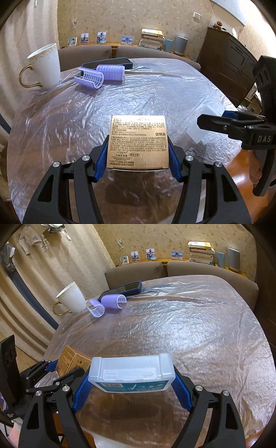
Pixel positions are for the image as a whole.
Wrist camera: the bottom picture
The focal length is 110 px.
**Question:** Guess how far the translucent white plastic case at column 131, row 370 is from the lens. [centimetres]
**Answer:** 9.1cm

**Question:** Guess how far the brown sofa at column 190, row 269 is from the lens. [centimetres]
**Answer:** 69.1cm

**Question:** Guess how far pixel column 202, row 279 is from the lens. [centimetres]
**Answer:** 24.9cm

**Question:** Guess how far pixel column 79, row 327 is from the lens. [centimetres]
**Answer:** 31.9cm

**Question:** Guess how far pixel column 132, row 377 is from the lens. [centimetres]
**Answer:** 8.7cm

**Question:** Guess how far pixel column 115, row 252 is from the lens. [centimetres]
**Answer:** 126.3cm

